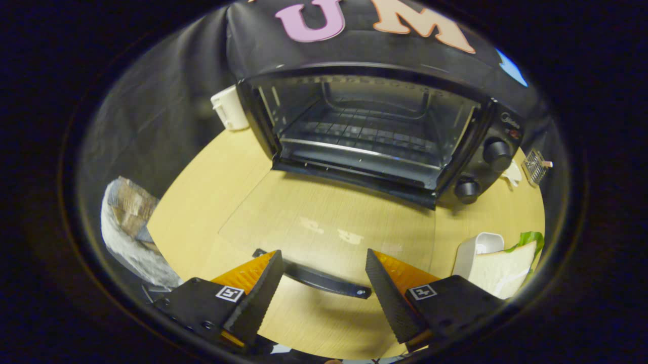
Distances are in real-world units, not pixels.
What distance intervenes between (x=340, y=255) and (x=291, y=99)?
0.290 meters

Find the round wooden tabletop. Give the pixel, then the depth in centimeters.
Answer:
(202, 202), 29.3 centimeters

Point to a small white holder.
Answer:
(478, 250)

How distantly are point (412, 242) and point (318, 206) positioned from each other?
0.152m

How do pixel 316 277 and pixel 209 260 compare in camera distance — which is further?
pixel 209 260

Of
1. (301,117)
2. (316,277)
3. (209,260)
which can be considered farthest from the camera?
(301,117)

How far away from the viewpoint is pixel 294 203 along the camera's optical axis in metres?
0.258

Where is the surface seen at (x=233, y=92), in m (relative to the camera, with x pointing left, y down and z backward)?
(0.266, -0.311, -0.335)

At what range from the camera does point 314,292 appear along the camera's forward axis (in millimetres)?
172

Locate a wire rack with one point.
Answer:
(365, 133)

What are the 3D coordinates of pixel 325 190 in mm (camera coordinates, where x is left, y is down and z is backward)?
(3, 4, -262)

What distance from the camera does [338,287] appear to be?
0.154 metres

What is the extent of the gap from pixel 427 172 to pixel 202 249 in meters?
0.411

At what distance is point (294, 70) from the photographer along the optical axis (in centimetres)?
12.6

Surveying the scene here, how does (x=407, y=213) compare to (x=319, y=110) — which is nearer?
(x=407, y=213)

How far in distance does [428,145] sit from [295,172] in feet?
0.749

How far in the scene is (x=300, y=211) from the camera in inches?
9.77

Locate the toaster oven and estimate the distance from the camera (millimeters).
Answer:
[385, 126], 301 millimeters

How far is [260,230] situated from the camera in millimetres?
239

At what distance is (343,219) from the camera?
23.2 cm

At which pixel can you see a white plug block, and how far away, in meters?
[228,107], 0.365 meters

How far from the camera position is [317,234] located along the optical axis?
0.225 m
